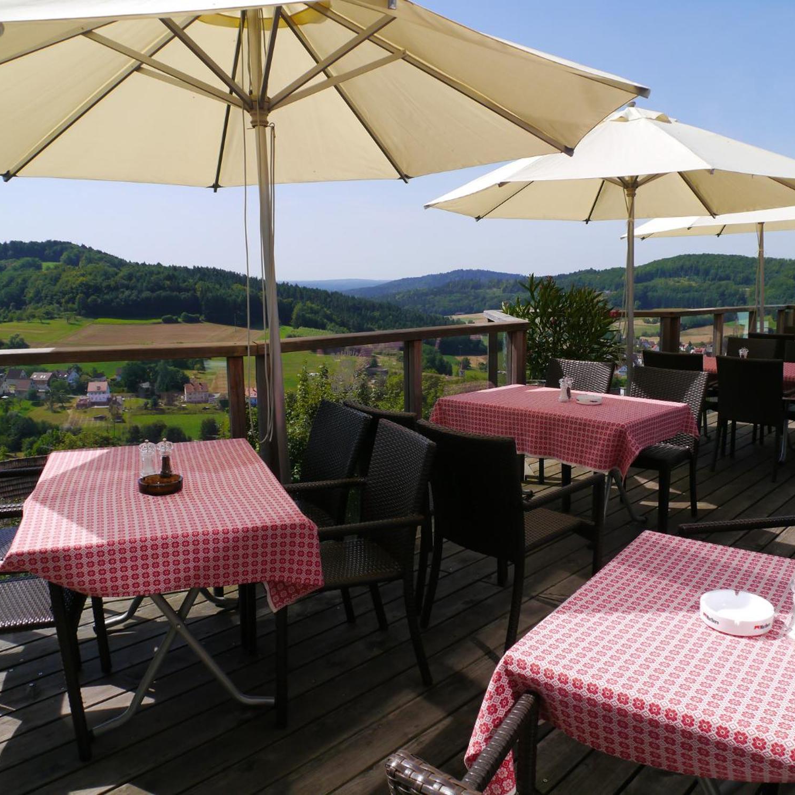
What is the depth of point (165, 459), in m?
2.537
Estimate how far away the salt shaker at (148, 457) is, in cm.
253.9
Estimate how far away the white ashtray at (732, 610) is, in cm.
154.5
